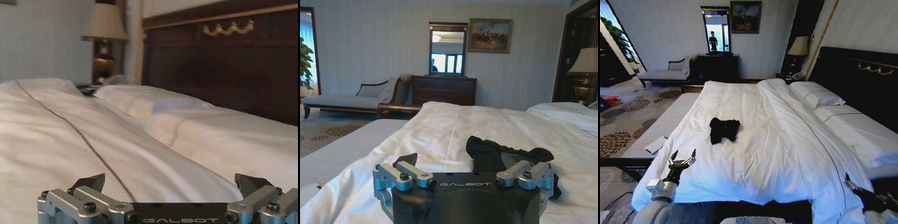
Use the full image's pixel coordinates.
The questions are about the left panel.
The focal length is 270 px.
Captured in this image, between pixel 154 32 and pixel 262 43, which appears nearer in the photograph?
pixel 262 43

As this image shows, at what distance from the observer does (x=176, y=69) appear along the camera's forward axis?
1.827 m

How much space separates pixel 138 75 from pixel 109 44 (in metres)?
0.453

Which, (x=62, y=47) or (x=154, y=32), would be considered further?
(x=62, y=47)

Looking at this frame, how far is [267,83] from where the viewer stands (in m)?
1.163

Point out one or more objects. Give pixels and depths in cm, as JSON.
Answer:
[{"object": "bed", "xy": [21, 156], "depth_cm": 52.4}]

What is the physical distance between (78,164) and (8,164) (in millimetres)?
143

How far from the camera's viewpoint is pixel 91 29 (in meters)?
2.444

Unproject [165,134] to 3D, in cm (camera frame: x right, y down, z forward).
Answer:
(6.0, 8.3, 99.6)

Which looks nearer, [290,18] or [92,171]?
[92,171]

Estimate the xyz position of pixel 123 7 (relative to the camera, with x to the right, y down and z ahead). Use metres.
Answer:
(-0.252, -1.032, 2.734)

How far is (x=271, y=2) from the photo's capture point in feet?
3.652

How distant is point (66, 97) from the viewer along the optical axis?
3.332 feet

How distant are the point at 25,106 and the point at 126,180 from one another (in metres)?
0.580

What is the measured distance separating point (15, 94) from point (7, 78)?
2.638 m

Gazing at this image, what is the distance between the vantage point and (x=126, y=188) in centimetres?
40.2

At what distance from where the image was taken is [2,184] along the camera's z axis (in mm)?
443

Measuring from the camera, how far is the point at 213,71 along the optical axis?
1.482 m
